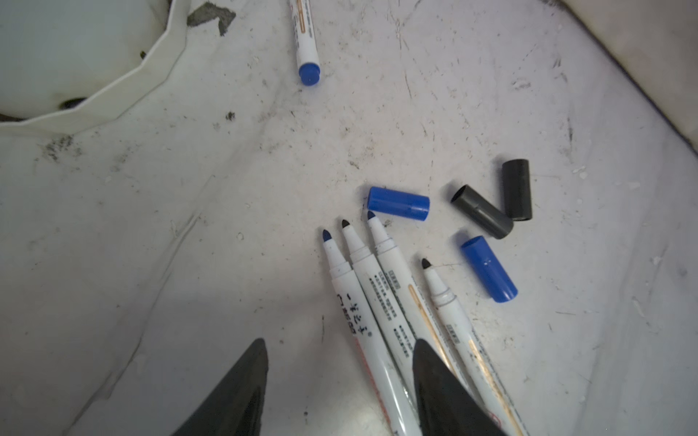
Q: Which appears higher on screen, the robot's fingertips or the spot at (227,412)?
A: The robot's fingertips.
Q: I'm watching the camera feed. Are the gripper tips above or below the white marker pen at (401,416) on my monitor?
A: Above.
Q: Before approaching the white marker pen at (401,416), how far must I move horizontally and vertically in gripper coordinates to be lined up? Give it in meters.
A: Right: 0.030 meters, down: 0.052 meters.
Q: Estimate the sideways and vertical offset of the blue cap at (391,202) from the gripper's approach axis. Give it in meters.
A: Right: 0.029 meters, up: 0.031 meters.
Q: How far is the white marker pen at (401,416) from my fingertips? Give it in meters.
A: 0.060 meters.
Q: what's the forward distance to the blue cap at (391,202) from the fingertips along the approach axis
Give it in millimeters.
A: 66 millimeters.
